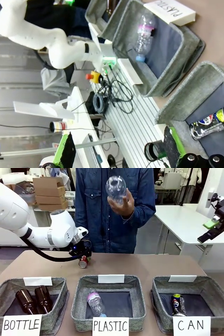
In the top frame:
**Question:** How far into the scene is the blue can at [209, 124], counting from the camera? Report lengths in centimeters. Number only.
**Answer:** 34.9

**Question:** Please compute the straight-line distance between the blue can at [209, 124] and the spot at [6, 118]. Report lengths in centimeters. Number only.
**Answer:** 312.0

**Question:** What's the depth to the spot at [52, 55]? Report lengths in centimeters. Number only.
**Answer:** 83.8

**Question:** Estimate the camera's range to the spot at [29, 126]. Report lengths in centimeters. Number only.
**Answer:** 260.0

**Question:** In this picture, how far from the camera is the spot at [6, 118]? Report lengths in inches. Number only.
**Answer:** 101.5

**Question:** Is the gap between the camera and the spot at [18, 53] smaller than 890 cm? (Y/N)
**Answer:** Y

